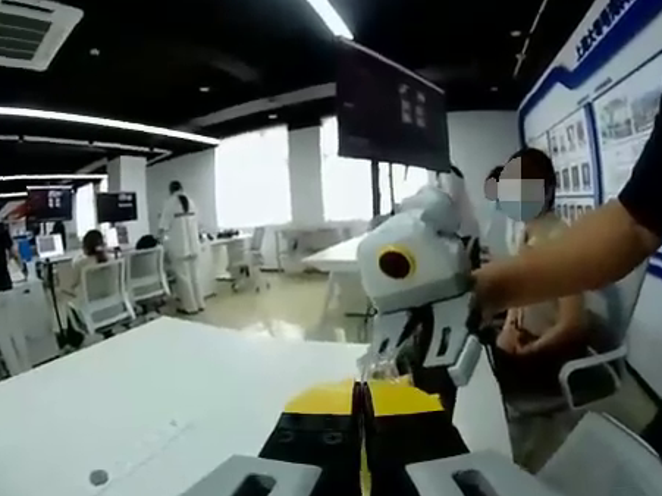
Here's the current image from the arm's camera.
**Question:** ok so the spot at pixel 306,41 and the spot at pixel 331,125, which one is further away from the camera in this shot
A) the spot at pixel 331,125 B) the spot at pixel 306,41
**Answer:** A

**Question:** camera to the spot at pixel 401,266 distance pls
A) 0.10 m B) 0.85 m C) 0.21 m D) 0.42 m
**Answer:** C

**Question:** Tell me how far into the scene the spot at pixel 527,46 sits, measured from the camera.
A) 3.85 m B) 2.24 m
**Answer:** B

